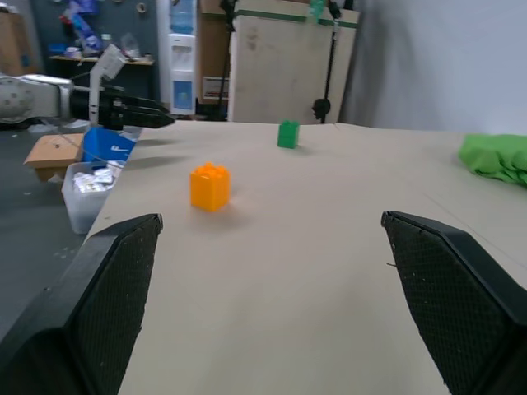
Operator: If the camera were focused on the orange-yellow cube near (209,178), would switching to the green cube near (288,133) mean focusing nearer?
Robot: no
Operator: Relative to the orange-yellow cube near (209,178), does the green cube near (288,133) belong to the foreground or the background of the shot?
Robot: the background
